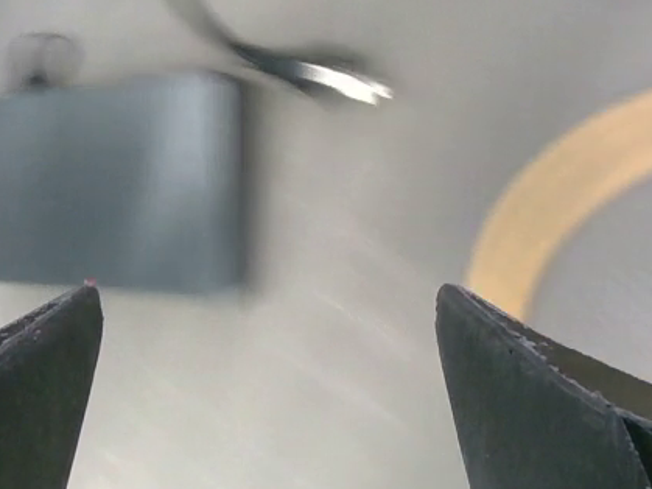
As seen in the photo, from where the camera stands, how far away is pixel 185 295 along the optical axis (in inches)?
10.75

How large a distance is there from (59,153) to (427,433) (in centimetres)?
21.5

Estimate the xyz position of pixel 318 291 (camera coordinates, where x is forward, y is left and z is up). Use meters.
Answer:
(0.276, 0.004, -0.021)

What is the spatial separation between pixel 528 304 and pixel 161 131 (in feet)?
0.566

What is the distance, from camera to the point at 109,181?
28.1 centimetres

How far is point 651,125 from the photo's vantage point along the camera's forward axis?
0.224 metres

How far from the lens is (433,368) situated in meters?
0.262

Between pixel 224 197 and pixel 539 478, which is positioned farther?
pixel 224 197

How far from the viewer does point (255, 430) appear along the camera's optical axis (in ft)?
0.970

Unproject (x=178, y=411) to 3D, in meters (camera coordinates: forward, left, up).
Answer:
(0.311, 0.076, -0.085)

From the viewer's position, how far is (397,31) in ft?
0.826

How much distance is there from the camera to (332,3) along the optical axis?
0.260 m

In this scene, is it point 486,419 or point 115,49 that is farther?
point 115,49

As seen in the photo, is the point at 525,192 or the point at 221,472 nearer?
the point at 525,192

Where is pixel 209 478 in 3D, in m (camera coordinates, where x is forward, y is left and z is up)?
(0.308, 0.059, -0.118)

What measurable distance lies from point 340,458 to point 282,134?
0.149 metres

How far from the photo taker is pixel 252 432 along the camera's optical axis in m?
0.296

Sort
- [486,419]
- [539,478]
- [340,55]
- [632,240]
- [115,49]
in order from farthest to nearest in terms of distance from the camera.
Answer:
1. [115,49]
2. [340,55]
3. [632,240]
4. [486,419]
5. [539,478]

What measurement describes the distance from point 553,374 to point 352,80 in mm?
190

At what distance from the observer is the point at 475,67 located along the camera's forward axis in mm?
243

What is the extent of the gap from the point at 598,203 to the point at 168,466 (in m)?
0.240

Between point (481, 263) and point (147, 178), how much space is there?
5.96 inches

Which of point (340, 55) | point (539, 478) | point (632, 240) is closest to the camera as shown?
point (539, 478)
